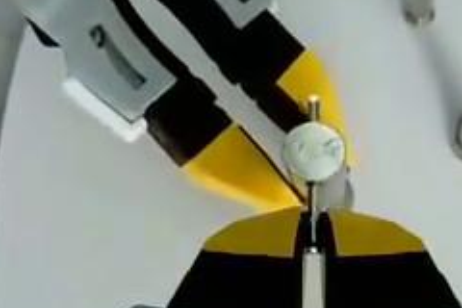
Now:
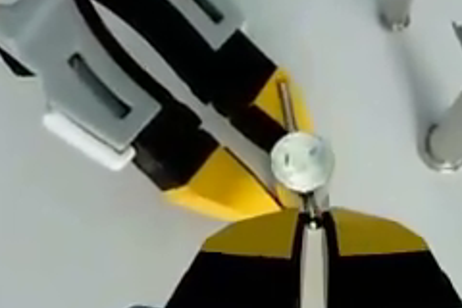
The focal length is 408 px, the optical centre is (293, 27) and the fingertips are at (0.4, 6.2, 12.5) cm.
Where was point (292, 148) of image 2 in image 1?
[308, 137]
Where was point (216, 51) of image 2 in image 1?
[240, 29]
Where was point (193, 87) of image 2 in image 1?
[221, 66]
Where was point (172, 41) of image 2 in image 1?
[199, 19]
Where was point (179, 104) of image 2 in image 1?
[195, 79]
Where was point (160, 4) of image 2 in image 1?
out of view
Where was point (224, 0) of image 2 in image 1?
out of view
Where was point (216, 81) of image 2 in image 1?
[241, 60]
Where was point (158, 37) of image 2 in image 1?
[187, 15]
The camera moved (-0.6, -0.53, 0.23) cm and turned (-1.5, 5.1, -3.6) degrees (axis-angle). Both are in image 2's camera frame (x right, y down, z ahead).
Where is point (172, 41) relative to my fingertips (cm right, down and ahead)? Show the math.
Match in image 1: (199, 19)
Lens distortion: too large to triangulate
Depth ≈ 15.0 cm
Right of the camera ≈ -4.6 cm
Down from the camera ≈ 0.5 cm
Offset = (right, down, depth) - fingertips = (-4.6, 0.5, 15.0) - (0.4, 6.2, 12.5) = (-5.0, -5.7, 2.5) cm
Between the fingers? no
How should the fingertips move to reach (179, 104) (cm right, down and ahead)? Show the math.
Match in image 1: (195, 79)
Lens distortion: too large to triangulate
Depth ≈ 13.1 cm
Right of the camera ≈ -3.8 cm
Down from the camera ≈ 2.6 cm
Offset = (right, down, depth) - fingertips = (-3.8, 2.6, 13.1) - (0.4, 6.2, 12.5) = (-4.2, -3.6, 0.6) cm
Between the fingers? no
